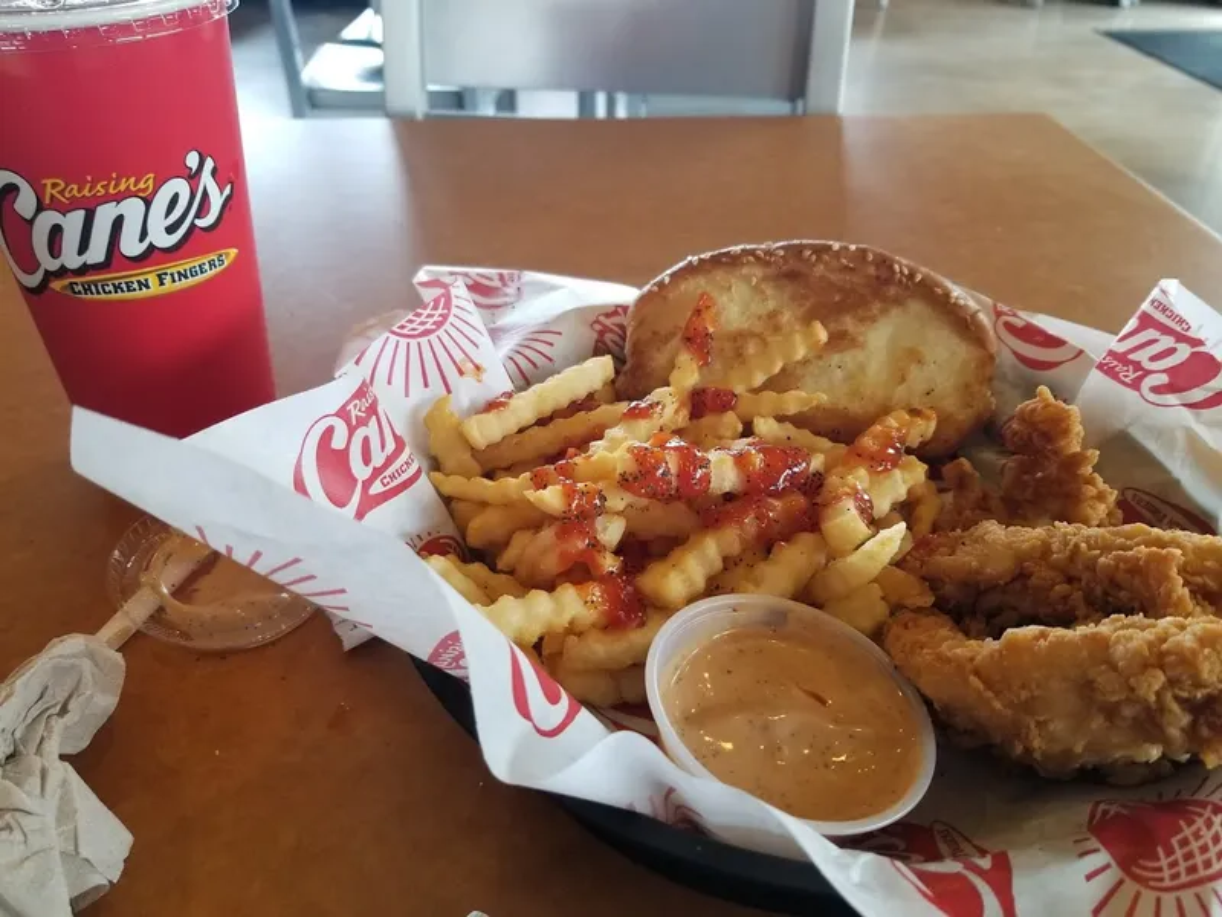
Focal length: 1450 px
Prompt: width of the pile of french fries? In mm, please. Leave out the unit.
Response: 112

Prompt: real length of the toasted bread? In mm, please. Leave out the unit.
Response: 100

Prompt: Measure longest side of the clear plastic sauce cup at (782,619). In mm, please. Leave out the unit.
Response: 68

